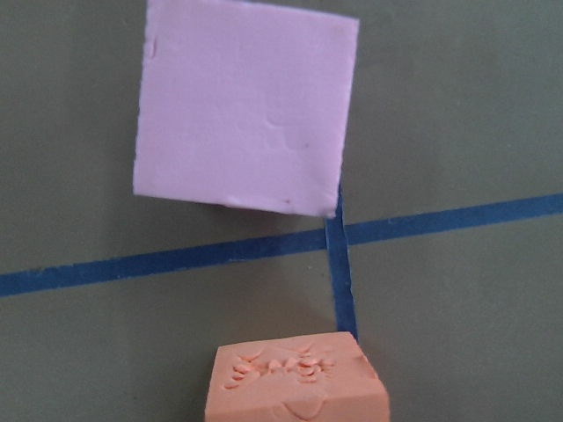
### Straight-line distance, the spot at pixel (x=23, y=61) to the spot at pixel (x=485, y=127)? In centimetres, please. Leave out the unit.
20.7

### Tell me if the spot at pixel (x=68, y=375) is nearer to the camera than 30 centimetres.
yes

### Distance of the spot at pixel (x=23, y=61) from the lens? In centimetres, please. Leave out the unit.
17.1

